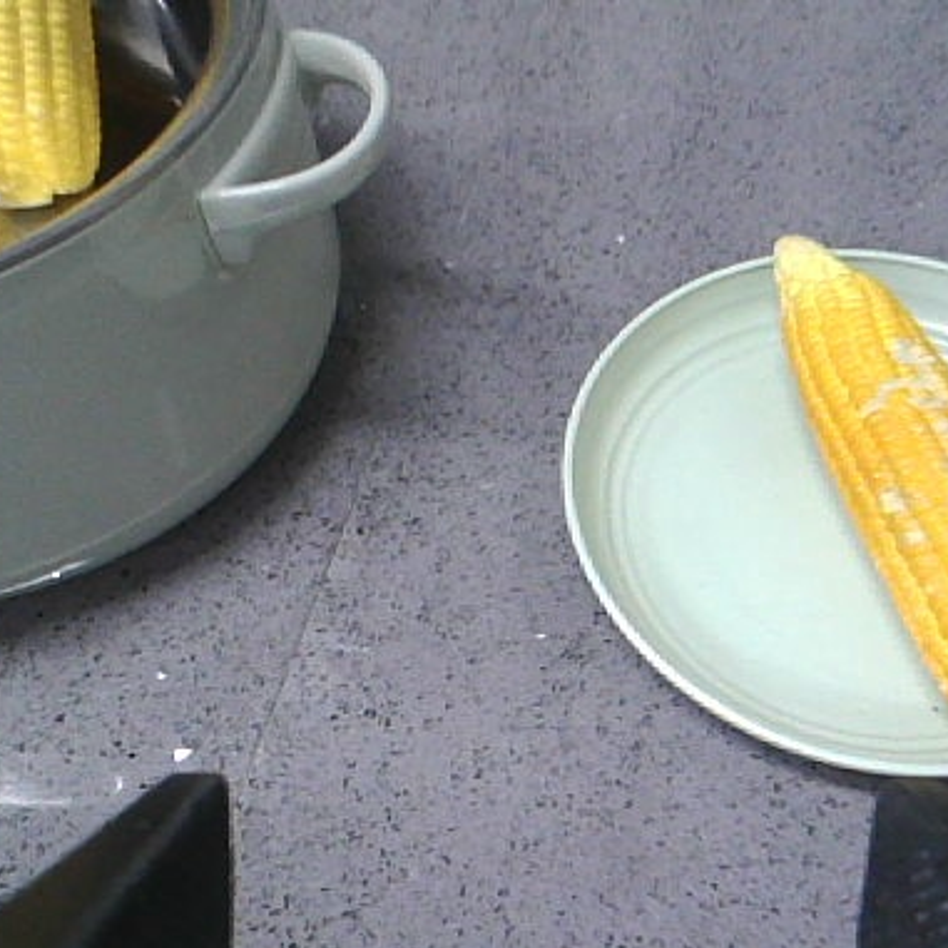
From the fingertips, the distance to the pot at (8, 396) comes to 9.3in.
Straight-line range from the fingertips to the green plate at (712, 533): 10.9in.
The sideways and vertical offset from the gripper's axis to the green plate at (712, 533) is 2.0in to the right and 2.4in down.
